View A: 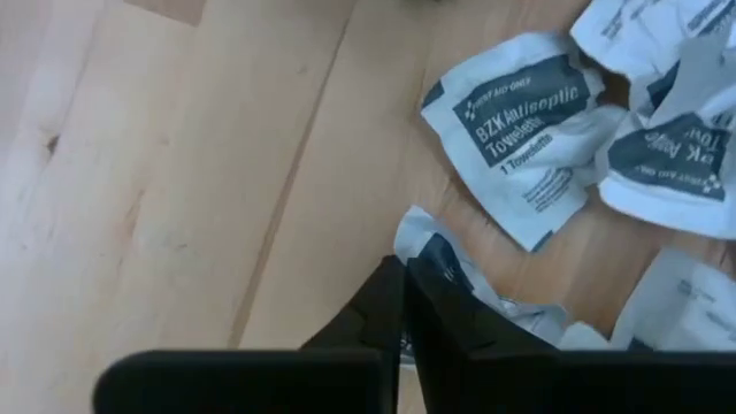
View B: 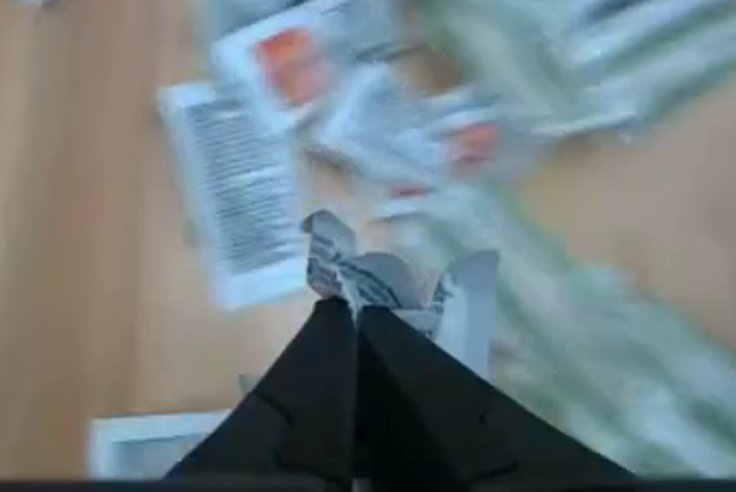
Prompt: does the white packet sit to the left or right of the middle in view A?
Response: right

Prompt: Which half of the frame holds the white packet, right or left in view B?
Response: left

